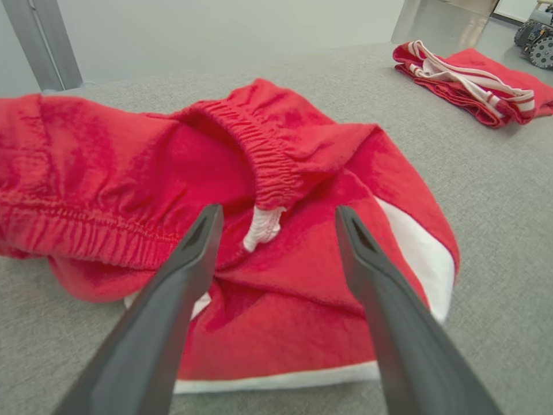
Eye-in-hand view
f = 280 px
the white label at [264, 226] z-depth: 0.113m
the point at [537, 25] range from camera: 2.162m
which farther the point at [207, 389] or the point at [2, 274]: The point at [2, 274]
